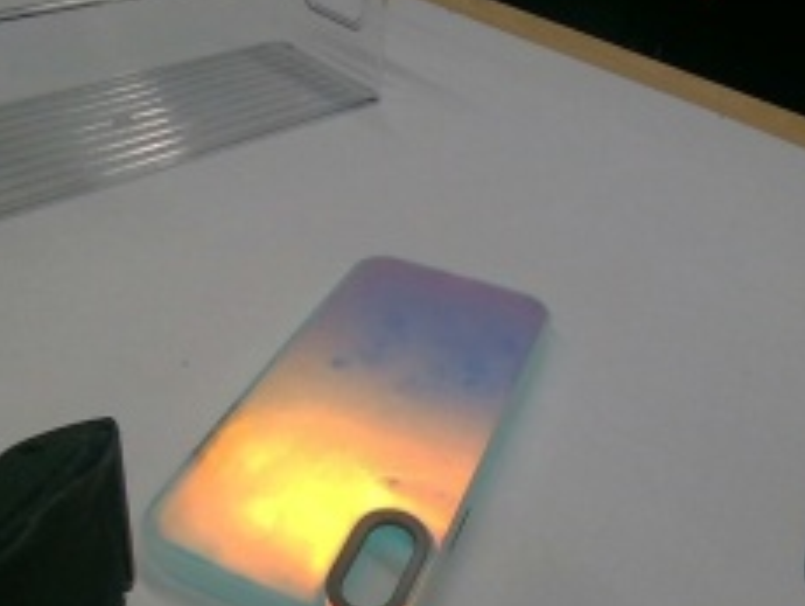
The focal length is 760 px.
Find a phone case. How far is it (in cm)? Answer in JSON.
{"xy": [306, 513], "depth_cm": 20.0}
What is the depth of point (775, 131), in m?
0.43
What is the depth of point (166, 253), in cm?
28.6
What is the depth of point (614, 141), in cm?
38.2
